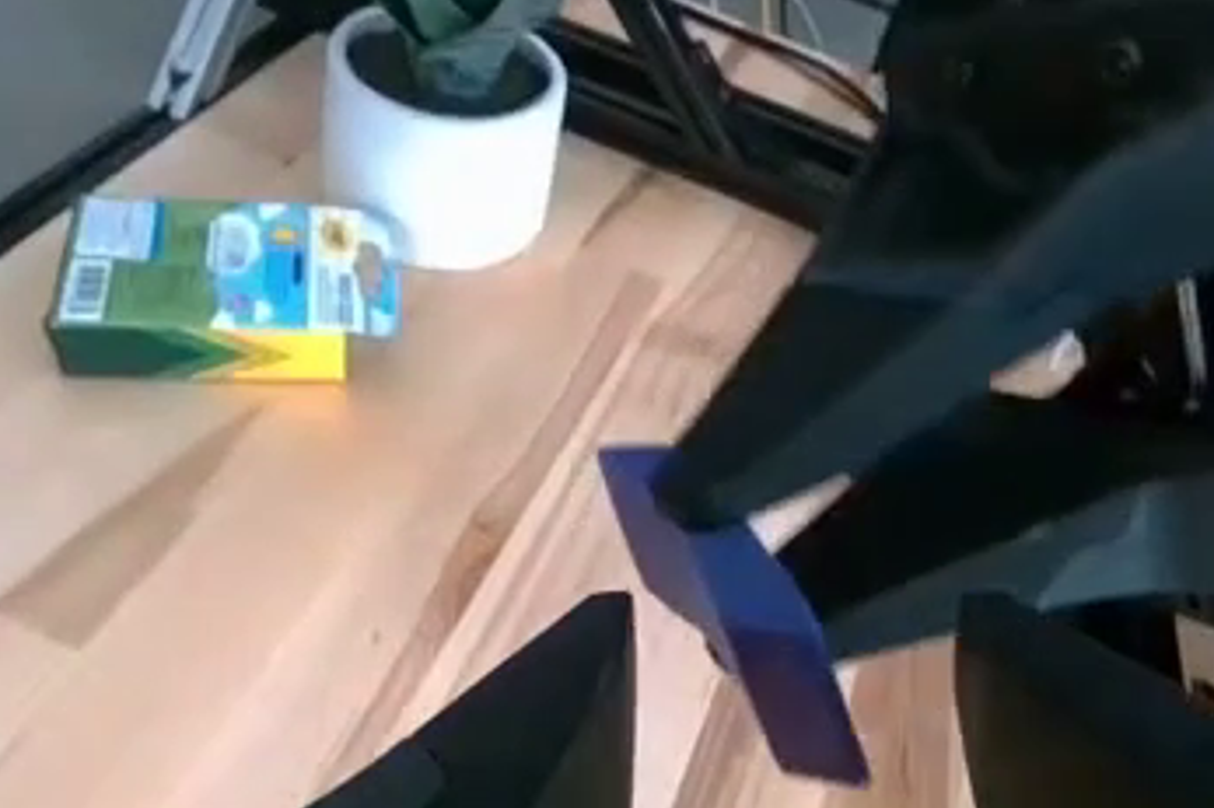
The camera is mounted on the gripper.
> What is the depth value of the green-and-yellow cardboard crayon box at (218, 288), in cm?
40
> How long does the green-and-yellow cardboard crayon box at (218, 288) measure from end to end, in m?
0.11
